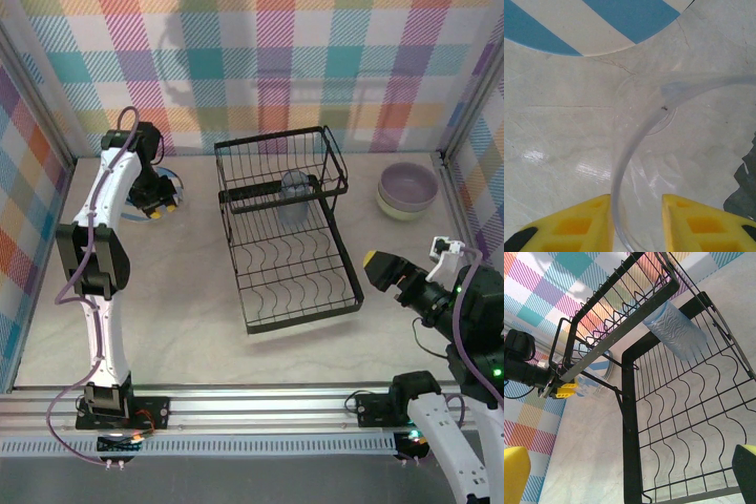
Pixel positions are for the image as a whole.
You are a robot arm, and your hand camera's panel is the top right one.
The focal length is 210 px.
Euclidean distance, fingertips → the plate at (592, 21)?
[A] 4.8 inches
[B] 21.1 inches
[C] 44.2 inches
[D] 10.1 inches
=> [A] 4.8 inches
